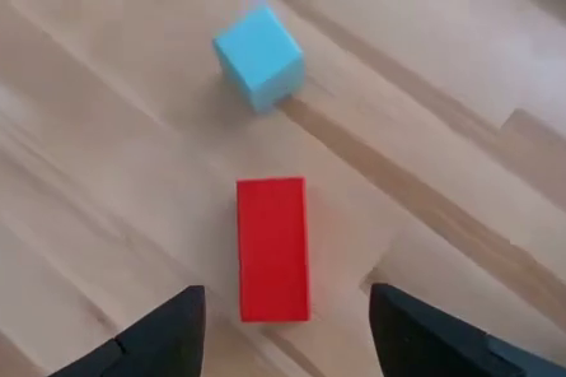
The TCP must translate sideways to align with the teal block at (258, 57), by 0.3 in left.
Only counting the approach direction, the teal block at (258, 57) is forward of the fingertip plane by 3.9 in.
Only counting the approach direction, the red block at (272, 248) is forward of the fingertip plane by 2.5 in.
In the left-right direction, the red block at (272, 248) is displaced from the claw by 0.1 in left.
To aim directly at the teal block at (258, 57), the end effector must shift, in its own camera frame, up.
